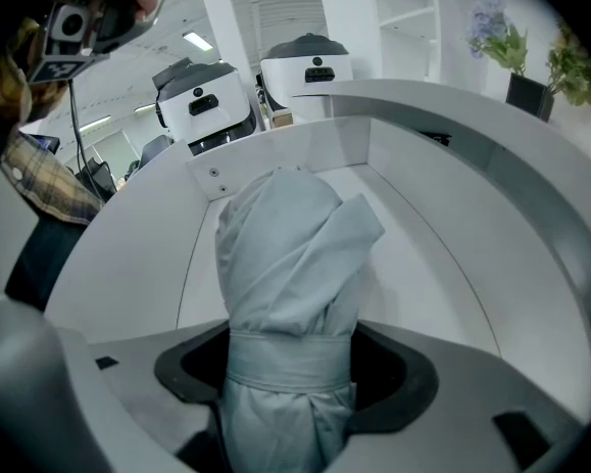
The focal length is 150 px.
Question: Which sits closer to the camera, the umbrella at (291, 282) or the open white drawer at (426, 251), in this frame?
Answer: the umbrella

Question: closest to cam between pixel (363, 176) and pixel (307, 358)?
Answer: pixel (307, 358)

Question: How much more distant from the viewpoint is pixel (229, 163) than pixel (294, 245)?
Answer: 5.1 in

